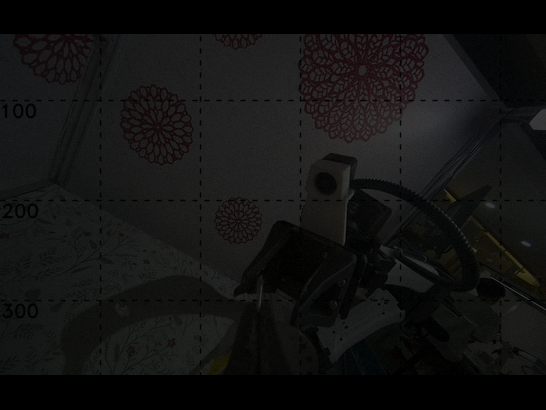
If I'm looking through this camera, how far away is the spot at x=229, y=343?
Depth: 17.2 inches.
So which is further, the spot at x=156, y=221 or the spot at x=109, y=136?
The spot at x=156, y=221 is the farther one.
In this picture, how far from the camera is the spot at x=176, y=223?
Close to 26.6 inches.
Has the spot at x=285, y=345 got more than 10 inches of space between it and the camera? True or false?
false
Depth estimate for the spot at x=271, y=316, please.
Depth: 3.2 inches.
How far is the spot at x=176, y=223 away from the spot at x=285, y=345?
Straight line: 24.1 inches.
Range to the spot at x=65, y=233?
The spot at x=65, y=233 sits about 17.5 inches away.
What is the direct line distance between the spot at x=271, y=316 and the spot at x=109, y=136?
I get 27.7 inches.
